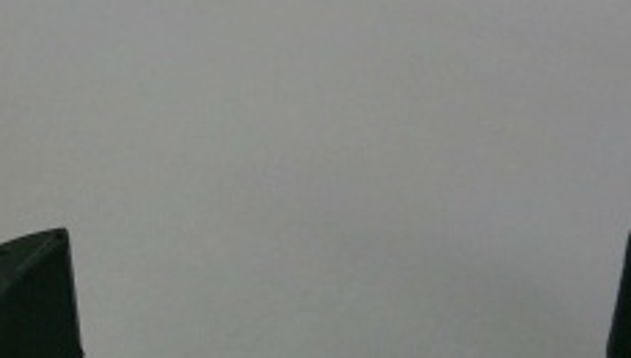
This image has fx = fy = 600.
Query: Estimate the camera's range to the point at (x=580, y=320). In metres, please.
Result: roughly 0.157m
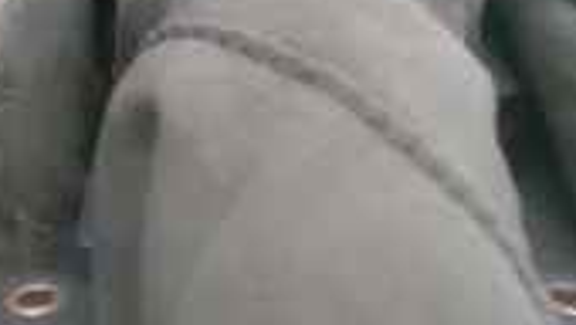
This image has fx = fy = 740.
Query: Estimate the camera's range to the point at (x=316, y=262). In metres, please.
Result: roughly 0.063m
